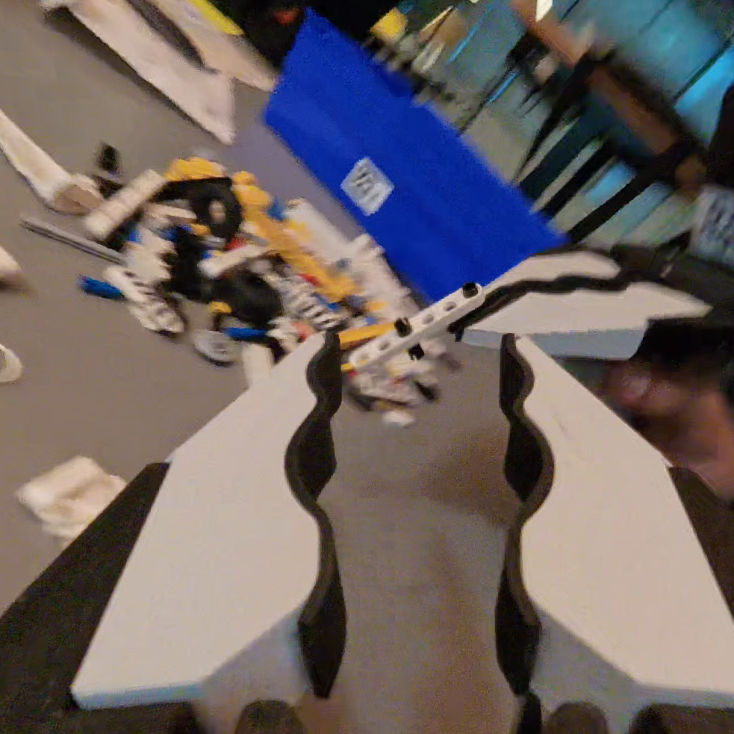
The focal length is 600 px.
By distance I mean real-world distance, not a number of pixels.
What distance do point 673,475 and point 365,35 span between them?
2.89 m

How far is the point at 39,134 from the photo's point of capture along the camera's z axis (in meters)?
0.32

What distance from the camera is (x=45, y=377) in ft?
0.70

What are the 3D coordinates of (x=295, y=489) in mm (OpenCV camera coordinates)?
(-10, 18, 89)

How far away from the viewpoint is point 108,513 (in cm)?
8.8

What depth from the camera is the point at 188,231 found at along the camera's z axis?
0.34 metres

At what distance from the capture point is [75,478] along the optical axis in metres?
0.18

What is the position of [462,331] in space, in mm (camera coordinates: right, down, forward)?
(32, -11, 193)

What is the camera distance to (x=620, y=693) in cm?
6.0

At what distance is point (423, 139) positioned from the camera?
0.51 metres

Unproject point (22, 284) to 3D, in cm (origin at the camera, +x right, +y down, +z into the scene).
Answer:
(-12.4, -2.9, 24.0)

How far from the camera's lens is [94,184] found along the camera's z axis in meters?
0.30

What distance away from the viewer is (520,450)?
10.4 cm
